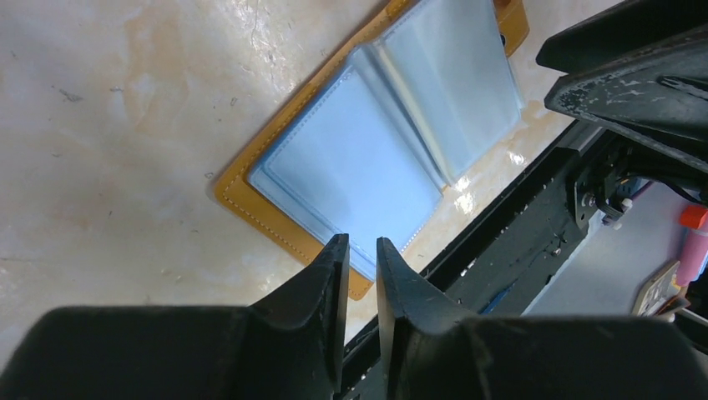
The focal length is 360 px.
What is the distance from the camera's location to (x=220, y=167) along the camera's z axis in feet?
0.445

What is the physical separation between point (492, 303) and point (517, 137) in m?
0.137

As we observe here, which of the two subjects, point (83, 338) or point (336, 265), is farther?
point (336, 265)

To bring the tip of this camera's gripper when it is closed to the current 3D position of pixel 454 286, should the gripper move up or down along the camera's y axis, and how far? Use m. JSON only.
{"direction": "down", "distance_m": 0.043}

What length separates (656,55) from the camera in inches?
4.80

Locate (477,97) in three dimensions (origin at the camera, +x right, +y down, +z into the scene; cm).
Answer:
(5.9, -5.2, 18.2)

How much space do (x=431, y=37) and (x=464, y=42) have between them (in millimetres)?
19

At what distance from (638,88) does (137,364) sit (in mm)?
168

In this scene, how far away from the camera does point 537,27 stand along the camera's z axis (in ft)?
0.705

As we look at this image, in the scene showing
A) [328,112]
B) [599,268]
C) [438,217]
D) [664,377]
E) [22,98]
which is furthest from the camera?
[599,268]

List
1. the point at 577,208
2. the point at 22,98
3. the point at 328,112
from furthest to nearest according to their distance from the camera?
the point at 577,208, the point at 328,112, the point at 22,98

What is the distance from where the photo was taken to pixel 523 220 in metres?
0.286

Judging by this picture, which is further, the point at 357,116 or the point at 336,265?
the point at 357,116

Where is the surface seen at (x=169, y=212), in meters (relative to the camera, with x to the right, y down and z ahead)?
(-0.069, 0.005, 0.130)

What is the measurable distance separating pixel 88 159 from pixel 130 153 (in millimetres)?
11

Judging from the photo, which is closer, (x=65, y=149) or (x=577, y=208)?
(x=65, y=149)

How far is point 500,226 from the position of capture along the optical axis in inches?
10.86

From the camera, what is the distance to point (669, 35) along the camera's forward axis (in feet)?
0.476

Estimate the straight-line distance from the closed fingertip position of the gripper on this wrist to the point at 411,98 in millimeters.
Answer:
71

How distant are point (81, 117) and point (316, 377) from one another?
0.340 feet

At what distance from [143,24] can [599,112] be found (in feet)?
0.542

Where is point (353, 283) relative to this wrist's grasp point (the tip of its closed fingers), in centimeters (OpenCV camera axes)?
(-0.3, 2.5, 4.0)

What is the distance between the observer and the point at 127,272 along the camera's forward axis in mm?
129

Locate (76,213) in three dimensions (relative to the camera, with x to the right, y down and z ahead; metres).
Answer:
(-0.091, 0.004, 0.114)

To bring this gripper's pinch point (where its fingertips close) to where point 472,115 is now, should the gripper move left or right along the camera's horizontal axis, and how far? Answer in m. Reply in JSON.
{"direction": "right", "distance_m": 0.058}

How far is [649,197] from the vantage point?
0.462 m

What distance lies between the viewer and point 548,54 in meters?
0.160
